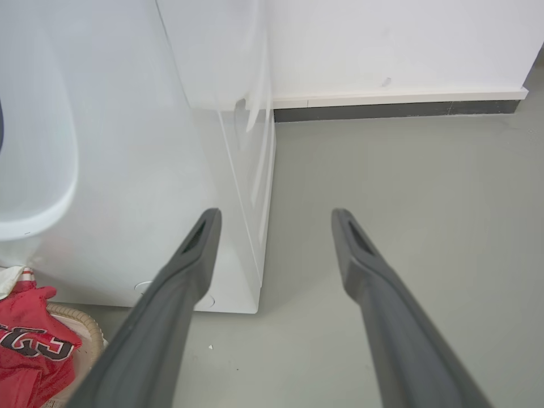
Q: Is the surface at (325, 292) further away from the camera than the surface at (368, 218)? Return a boolean.
A: false
Q: Tell me the distance between the camera and the surface at (542, 348). (in meters) Use a full sentence.
A: The distance from the camera to the surface at (542, 348) is 0.397 meters.
Q: Distance from the surface at (368, 218) to the surface at (542, 348)? (in meters) Use a full sentence.
A: As the crow flies, the surface at (542, 348) to the surface at (368, 218) is 0.333 meters.
Q: Say which is nearer to the lens: the surface at (373, 259) or the surface at (272, 260). Use a full sentence.
A: Looking at the surface at (373, 259) and the surface at (272, 260), the camera sits closer to the surface at (373, 259).
Q: In this picture, how far from the camera is the surface at (415, 74)? (in meters) Use a full sentence.
A: The depth of the surface at (415, 74) is 0.723 meters.
Q: Please tell me the depth of the surface at (417, 166) as seen from the camera. (in meters) Use a full sentence.
A: As far as I can tell, the surface at (417, 166) is 0.677 meters from the camera.
Q: distance between the surface at (417, 166) and the surface at (373, 259)? (in meters) Use a full sentence.
A: The estimated distance from the surface at (373, 259) to the surface at (417, 166) is 0.681 meters.
